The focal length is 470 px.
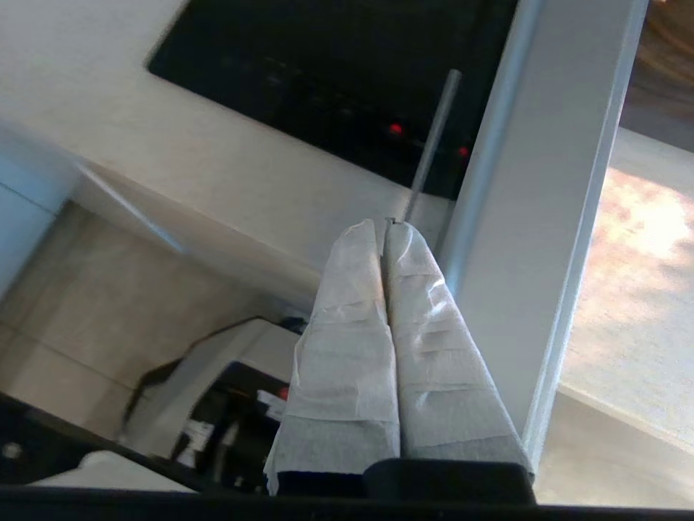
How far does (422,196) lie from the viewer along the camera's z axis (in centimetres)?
40.7

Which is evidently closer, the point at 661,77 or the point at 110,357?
the point at 661,77

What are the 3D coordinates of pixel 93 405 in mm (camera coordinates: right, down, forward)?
(-659, 377, 1164)

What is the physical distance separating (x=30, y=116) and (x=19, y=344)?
1015mm

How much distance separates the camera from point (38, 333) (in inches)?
46.95

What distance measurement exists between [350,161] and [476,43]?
0.535 feet

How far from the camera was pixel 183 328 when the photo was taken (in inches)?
47.04

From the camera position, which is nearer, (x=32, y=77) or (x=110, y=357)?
(x=32, y=77)

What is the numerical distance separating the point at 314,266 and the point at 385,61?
20.4cm

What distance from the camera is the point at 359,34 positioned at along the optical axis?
0.435 m

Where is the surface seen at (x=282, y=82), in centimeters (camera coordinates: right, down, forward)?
(-6.1, -16.5, 42.7)

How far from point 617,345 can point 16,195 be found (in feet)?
3.869

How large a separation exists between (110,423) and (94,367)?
0.150 m

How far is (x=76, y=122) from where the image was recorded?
0.426 meters

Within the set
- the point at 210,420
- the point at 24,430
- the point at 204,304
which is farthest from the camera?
the point at 204,304

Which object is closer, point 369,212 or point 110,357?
point 369,212

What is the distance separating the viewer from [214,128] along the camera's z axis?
1.380 ft

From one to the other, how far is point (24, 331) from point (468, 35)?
1.301m

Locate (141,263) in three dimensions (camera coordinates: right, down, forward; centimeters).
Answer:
(-55.7, 0.7, 122.5)

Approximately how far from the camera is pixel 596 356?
1.290ft

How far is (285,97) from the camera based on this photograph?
1.392ft

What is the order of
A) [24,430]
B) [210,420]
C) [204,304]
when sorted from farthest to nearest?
[204,304]
[210,420]
[24,430]

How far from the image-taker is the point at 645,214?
1.368ft
